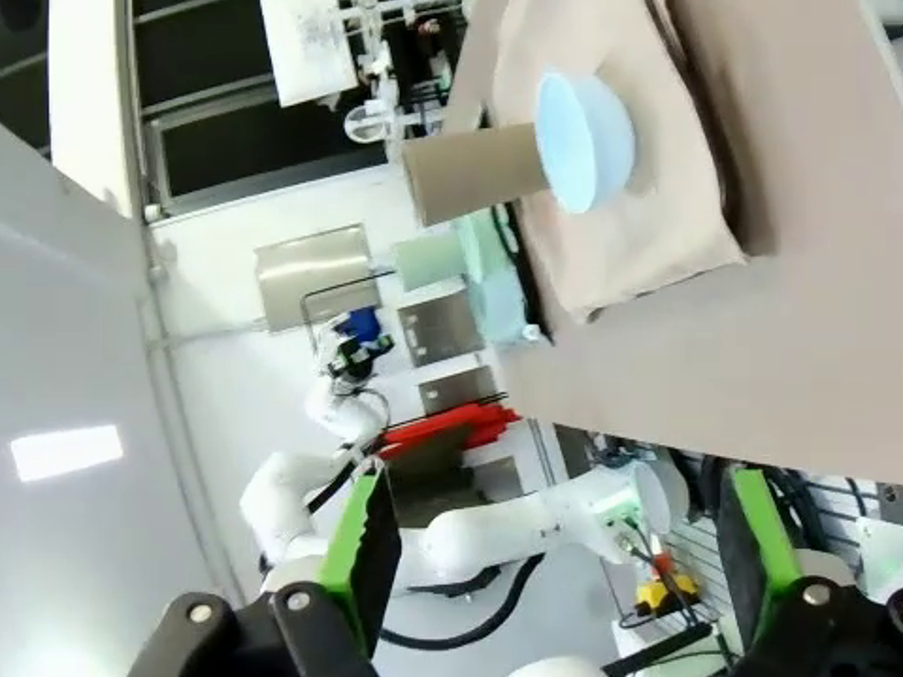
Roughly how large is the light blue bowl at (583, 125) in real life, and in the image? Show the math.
Real size: about 10.3 cm
Edges: (584, 76), (584, 210)
Size in pixels = 210 - 76 = 134 px
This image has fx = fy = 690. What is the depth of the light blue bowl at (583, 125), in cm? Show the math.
Depth = focal length * real size / size in pixels = 690 * 10.3 / 134 = 53.0 cm
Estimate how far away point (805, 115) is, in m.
0.342
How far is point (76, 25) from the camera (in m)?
3.761
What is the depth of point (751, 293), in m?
0.446
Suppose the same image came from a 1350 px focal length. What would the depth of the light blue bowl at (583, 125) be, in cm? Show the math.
Depth = focal length * real size / size in pixels = 1350 * 10.3 / 134 = 103.8 cm
